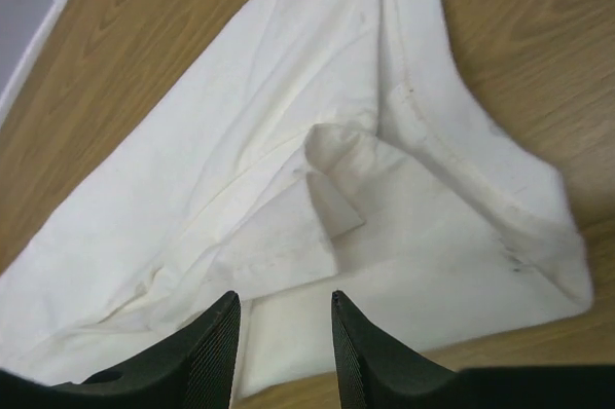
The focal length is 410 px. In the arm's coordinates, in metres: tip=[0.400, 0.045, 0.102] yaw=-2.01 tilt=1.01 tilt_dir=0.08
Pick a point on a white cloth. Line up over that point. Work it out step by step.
White cloth: pixel (321, 157)
Where the gripper would land: (383, 278)
Offset right in the image: about -0.025 m
Offset up in the image: about 0.063 m
Image right, in the arm's axes = (cos(yaw), sin(yaw)) = (cos(-2.01), sin(-2.01)) = (-0.425, -0.905)
Image up, in the arm's axes = (-sin(yaw), cos(yaw)) = (0.905, -0.425)
Move = offset right * image right + offset up * image up = -0.025 * (-0.425, -0.905) + 0.063 * (0.905, -0.425) = (0.068, -0.004) m
New position = tip + move = (0.400, 0.045) + (0.068, -0.004) = (0.468, 0.041) m
Distance to move = sqrt(0.068^2 + (-0.004)^2) = 0.068 m
Already lined up (within 0.02 m)? 0.068 >= 0.02, so no
